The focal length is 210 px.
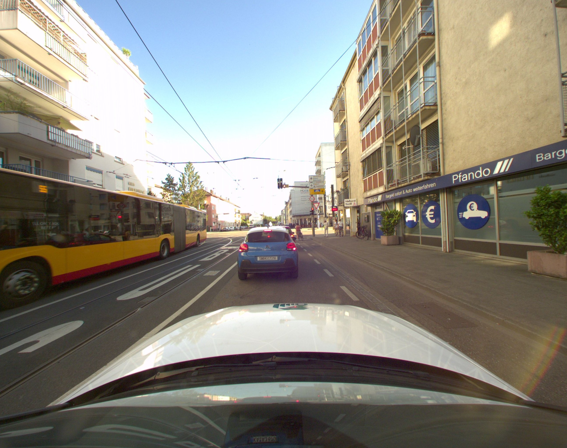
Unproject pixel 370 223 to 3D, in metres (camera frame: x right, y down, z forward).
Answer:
(6.00, 0.01, 15.41)

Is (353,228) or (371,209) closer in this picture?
(371,209)

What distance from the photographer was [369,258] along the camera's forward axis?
7.94 m

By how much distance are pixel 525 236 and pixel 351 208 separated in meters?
13.2

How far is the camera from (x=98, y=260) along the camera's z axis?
20.7 ft

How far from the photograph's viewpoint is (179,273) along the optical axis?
22.5 ft

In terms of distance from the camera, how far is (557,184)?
5001mm

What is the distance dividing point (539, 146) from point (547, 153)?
76 cm

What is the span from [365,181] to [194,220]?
14.1m

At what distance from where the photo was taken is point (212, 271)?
23.3ft

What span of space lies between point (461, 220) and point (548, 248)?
3179mm

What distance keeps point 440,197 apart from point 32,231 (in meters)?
12.6

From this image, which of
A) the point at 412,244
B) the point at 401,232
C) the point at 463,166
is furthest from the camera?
the point at 401,232

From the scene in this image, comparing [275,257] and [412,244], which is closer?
[275,257]

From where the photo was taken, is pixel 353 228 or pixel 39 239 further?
pixel 353 228

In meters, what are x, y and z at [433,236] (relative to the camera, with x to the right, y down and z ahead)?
(6.26, 0.56, 9.10)

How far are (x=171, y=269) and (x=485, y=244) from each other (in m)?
10.8

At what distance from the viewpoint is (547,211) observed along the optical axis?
4.43 meters

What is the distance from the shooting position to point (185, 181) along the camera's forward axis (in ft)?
188

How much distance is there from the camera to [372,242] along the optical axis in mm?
13009

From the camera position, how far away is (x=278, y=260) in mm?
5668

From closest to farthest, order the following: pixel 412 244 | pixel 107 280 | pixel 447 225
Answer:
1. pixel 107 280
2. pixel 447 225
3. pixel 412 244

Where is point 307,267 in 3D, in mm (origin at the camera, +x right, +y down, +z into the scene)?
(691, 1533, 7319)
